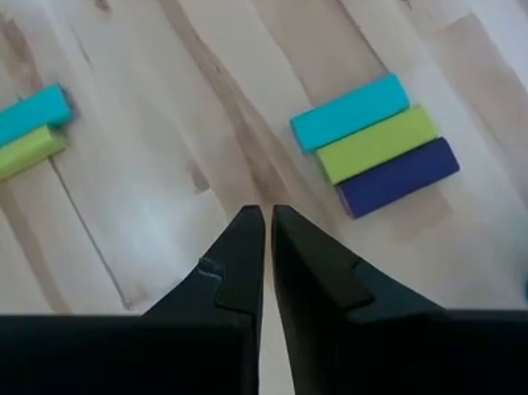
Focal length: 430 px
1. Is the yellow-green block located at column 357, row 152 less than 4.1 cm wide from edge to edge?
Yes.
2. Is the dark purple block located at column 387, row 182 less than 4.8 cm wide from edge to edge?
Yes.
3. Given the location of the yellow-green block located at column 357, row 152, what camera-frame translation (left/right, up/down, forward/back) would bring the dark purple block located at column 387, row 182 to it? Roughly is fine.
2 cm to the left / 2 cm up / 0 cm forward.
